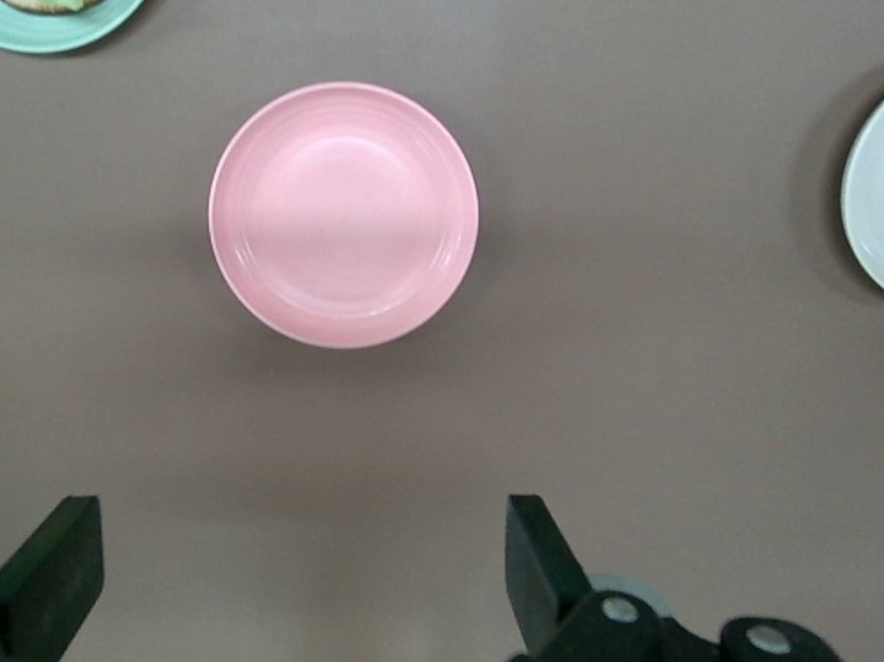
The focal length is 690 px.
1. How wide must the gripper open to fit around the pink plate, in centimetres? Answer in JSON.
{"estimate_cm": 19.7}
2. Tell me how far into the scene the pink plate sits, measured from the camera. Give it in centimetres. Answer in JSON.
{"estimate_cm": 52.2}
